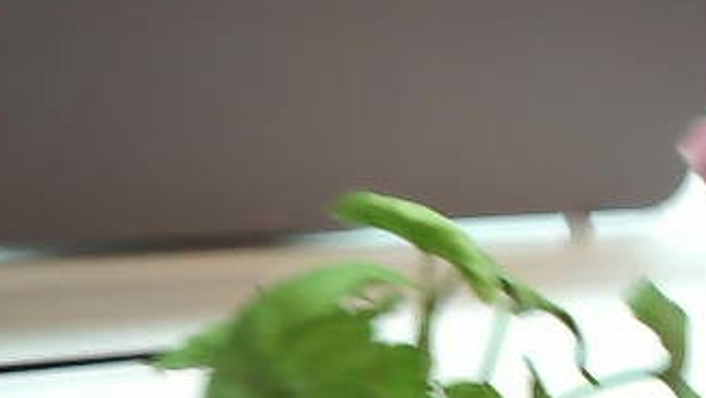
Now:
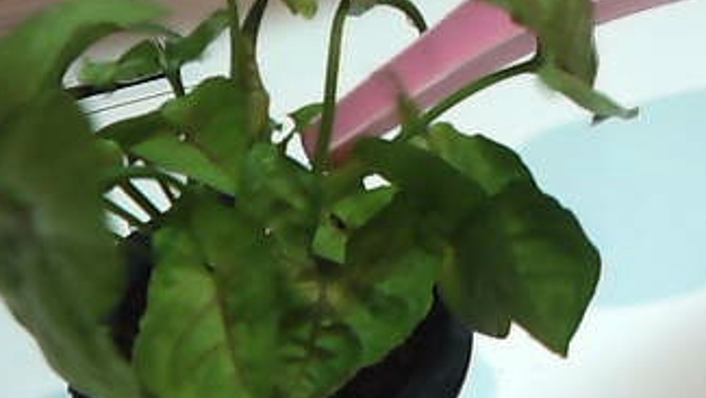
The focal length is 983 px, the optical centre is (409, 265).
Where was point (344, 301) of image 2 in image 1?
out of view
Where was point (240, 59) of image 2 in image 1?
[422, 332]
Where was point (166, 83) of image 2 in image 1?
hidden
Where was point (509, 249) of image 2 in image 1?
out of view
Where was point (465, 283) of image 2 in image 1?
out of view
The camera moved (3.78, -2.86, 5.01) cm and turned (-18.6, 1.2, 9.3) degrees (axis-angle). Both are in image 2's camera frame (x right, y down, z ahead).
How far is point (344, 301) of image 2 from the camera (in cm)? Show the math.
In image 1: out of view, so can't triangulate
Depth ≈ 24.5 cm
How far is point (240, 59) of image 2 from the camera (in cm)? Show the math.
In image 1: (422, 332)
Lens distortion: small
With the camera's turn undone = (422, 332) rotated by (18.6, -1.2, -9.3) degrees = (386, 7)
Shift in x = 386 − 240 = 146 px
Pixels from centre = 386 − 409 = -23 px
Depth = (focal length × move right − pixels from centre × move ahead) ÷ shift = (983 × 3.78 − (-23) × 5.01) ÷ 146 = (3715.74 − (-115.23)) ÷ 146 = 3830.97 ÷ 146 = 26.2 cm
